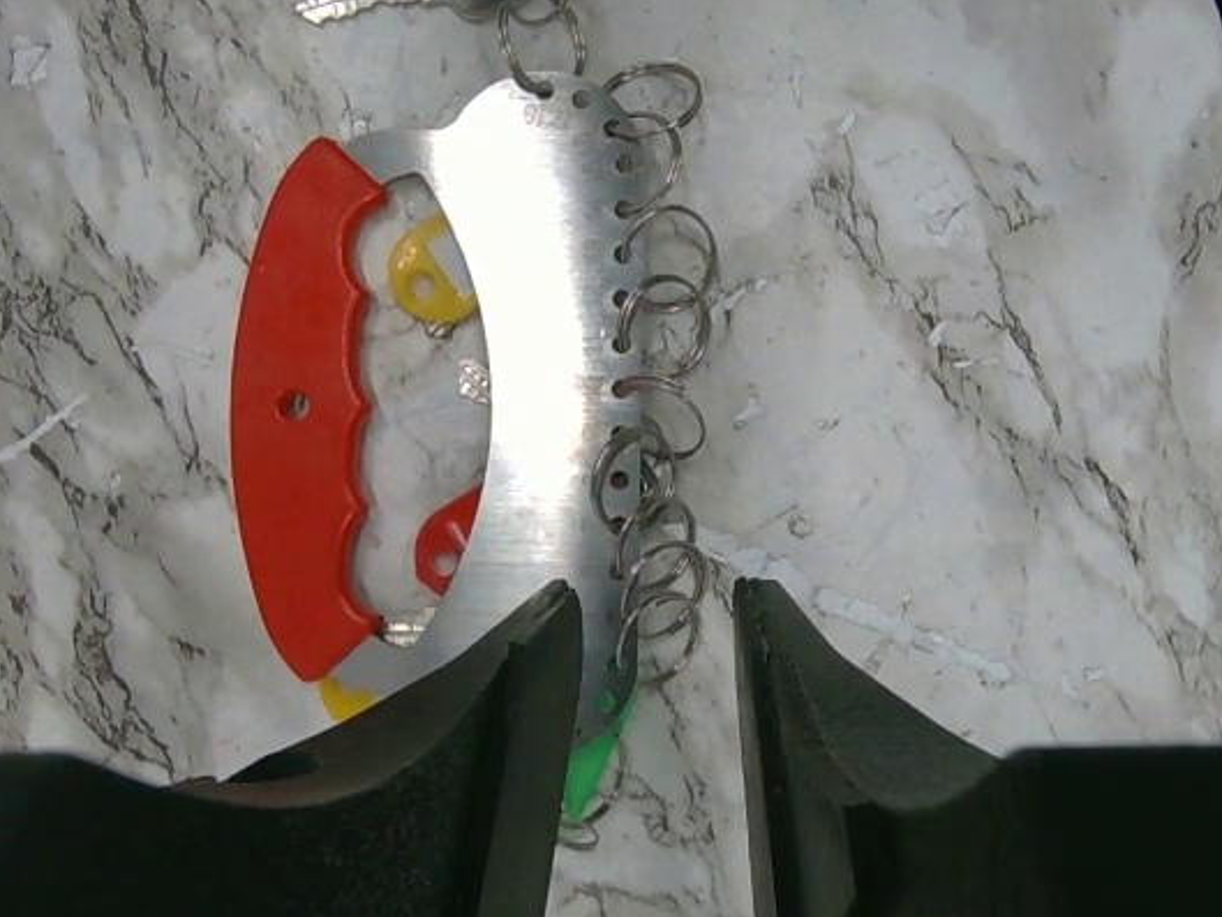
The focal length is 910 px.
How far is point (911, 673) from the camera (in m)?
0.22
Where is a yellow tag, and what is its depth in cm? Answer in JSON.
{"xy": [428, 294], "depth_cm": 20.4}
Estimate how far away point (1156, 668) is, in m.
0.23
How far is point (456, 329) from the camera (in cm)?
20.6
